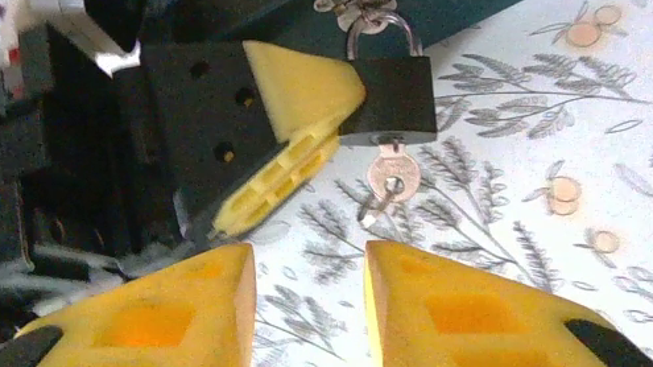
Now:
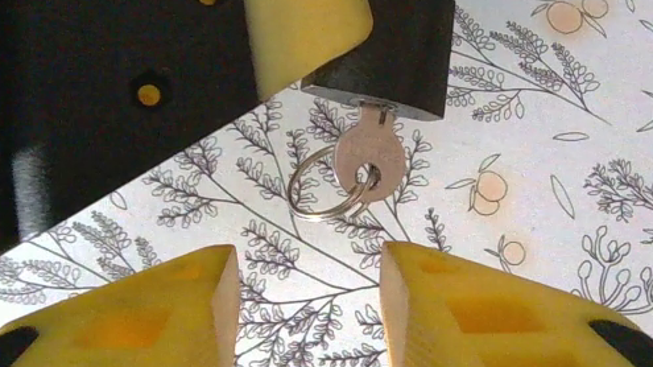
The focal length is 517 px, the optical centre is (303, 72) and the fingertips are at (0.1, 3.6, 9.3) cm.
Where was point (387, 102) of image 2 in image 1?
[394, 133]
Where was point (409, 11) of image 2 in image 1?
[393, 73]
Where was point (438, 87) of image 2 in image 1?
[426, 114]
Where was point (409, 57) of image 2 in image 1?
[399, 101]
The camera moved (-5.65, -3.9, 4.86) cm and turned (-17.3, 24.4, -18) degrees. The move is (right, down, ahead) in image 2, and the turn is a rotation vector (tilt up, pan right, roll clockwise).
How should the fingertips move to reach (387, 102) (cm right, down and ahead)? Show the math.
In image 1: (394, 133)
Lens distortion: small
With the camera's turn undone = (394, 133) rotated by (17.3, -24.4, 18) degrees = (173, -35)
Parallax in x = 173 - 387 = -214 px
Pixels from centre = 173 - 303 = -130 px
Depth = (focal length * move right - pixels from centre * move ahead) / parallax = (517 * (-5.65) - (-130) * 4.86) / (-214) = (-2921.05 - (-631.8)) / (-214) = -2289.25 / (-214) = 10.7 cm
Right of the camera = (x - centre x) * depth / focal length = (387 - 303) * 10.7 / 517 = 1.7 cm
Down from the camera = (y - centre y) * depth / focal length = (102 - 72) * 10.7 / 517 = 0.6 cm
From the fingertips = (right, down, depth) - fingertips = (1.7, 0.6, 10.7) - (0.1, 3.6, 9.3) = (1.6, -3.0, 1.4) cm
Between the fingers? no
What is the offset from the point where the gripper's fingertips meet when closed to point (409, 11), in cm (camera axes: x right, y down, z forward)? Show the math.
In image 1: (393, 73)
Lens distortion: small
With the camera's turn undone = (393, 73) rotated by (17.3, -24.4, 18) degrees = (191, -95)
Parallax in x = 191 - 409 = -218 px
Pixels from centre = 191 - 303 = -112 px
Depth = (focal length * move right - pixels from centre * move ahead) / parallax = (517 * (-5.65) - (-112) * 4.86) / (-218) = (-2921.05 - (-544.32)) / (-218) = -2376.73 / (-218) = 10.9 cm
Right of the camera = (x - centre x) * depth / focal length = (409 - 303) * 10.9 / 517 = 2.2 cm
Down from the camera = (y - centre y) * depth / focal length = (11 - 72) * 10.9 / 517 = -1.3 cm
From the fingertips = (right, down, depth) - fingertips = (2.2, -1.3, 10.9) - (0.1, 3.6, 9.3) = (2.1, -4.9, 1.6) cm
Between the fingers? no
